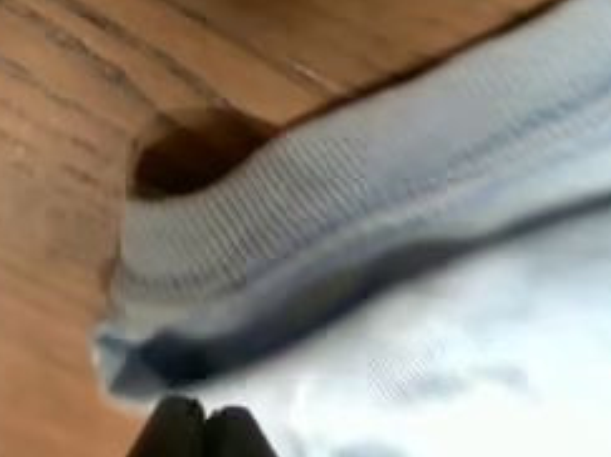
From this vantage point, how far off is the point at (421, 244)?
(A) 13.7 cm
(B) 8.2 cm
A

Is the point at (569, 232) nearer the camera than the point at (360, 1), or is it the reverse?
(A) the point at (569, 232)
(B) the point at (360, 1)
B

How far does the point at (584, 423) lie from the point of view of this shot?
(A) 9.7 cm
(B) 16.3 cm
B

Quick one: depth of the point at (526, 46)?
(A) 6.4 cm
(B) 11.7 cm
B

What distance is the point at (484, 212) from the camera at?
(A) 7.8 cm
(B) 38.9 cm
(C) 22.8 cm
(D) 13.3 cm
D

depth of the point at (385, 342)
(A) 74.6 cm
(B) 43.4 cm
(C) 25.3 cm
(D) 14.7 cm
D

